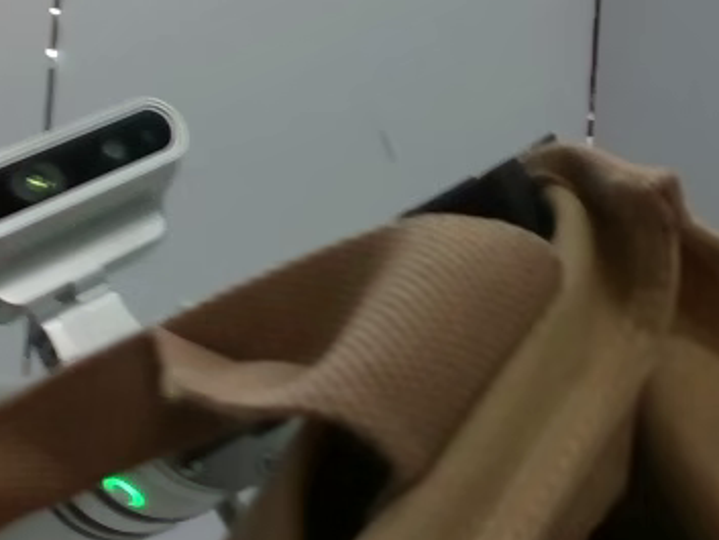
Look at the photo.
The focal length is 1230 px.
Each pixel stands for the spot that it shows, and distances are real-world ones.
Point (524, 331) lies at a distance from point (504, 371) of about 0.8 cm.
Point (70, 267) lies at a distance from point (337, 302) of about 18.4 cm.
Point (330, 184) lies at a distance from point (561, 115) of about 19.0 cm.
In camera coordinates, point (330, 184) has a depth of 87.4 cm.
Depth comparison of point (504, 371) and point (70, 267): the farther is point (70, 267).
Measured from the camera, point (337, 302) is 21.2 cm away.
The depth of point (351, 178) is 87.9 cm.
